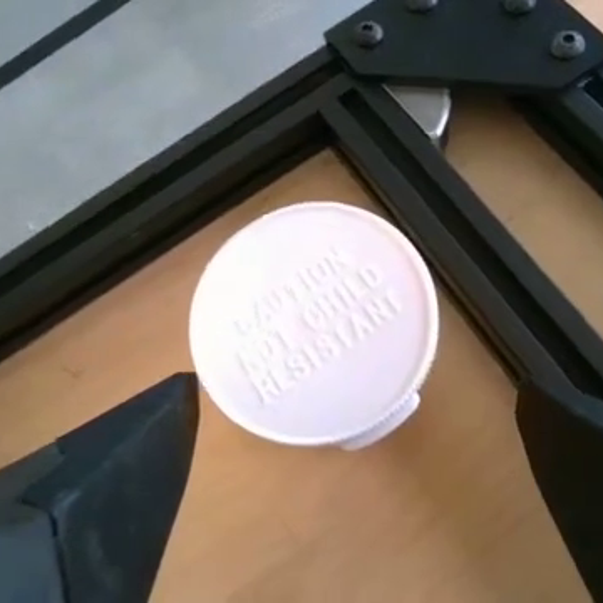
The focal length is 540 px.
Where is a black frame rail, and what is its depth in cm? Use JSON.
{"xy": [520, 49], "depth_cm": 15.3}
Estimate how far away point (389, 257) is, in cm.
9.5
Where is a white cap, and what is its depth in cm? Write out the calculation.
Pixel: (314, 312)
Endpoints: (191, 312), (436, 334)
Apparent span = √((436 - 191)² + (334 - 312)²) = 246 px
Actual span ≈ 4.4 cm
Distance = focal length · actual span / apparent span = 540 · 4.4 / 246 = 9.7 cm
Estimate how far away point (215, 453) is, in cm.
15.8
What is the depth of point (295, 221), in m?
0.101
